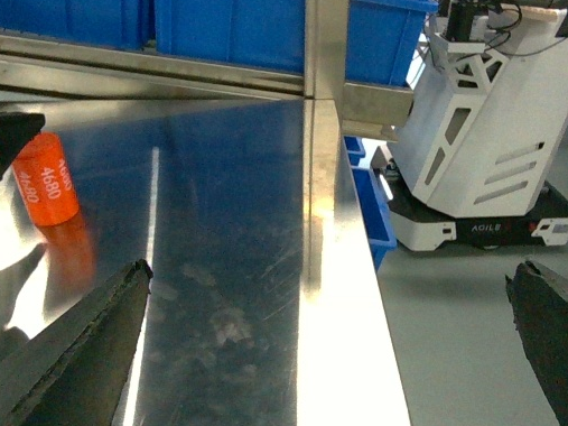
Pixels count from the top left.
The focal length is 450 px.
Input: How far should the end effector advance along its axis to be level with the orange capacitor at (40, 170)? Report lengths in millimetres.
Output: 283
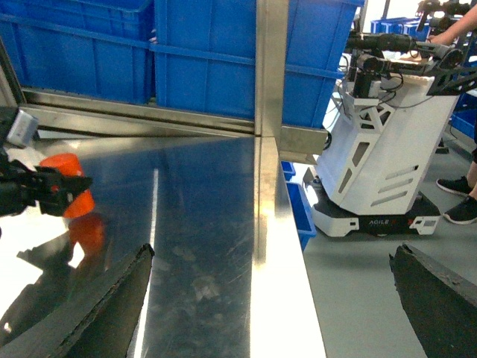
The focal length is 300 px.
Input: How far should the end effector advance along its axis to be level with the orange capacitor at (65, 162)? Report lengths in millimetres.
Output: 290
